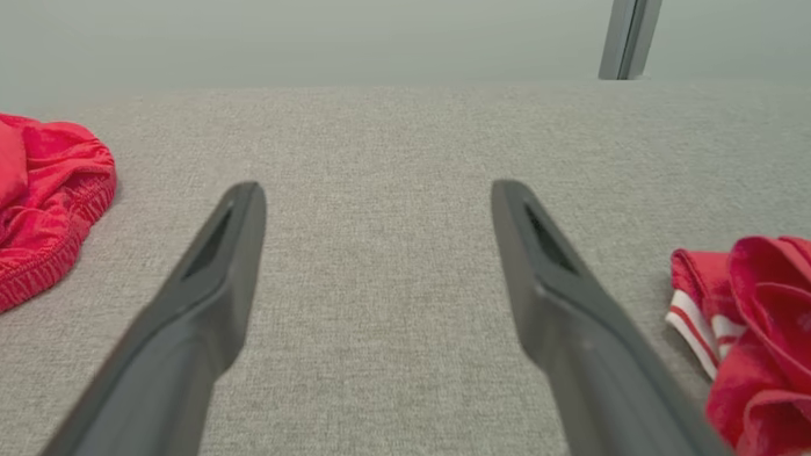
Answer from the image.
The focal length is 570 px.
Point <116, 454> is 14 cm above the table.
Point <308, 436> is 0 cm above the table.
